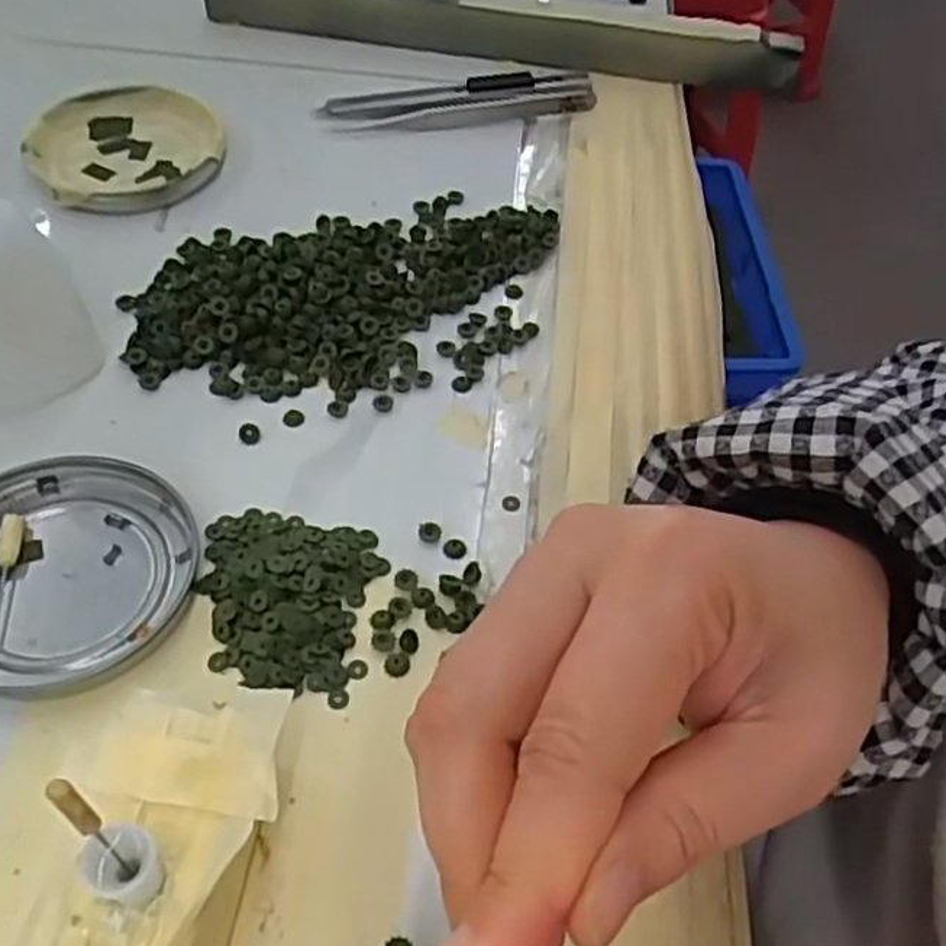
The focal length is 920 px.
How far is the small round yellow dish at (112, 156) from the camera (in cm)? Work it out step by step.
Edges: (22, 149), (226, 149)
Actual size ≈ 8.8 cm
Apparent size = 226 − 22 = 204 px
Depth = focal length × actual size / apparent size = 920 × 8.8 / 204 = 39.7 cm
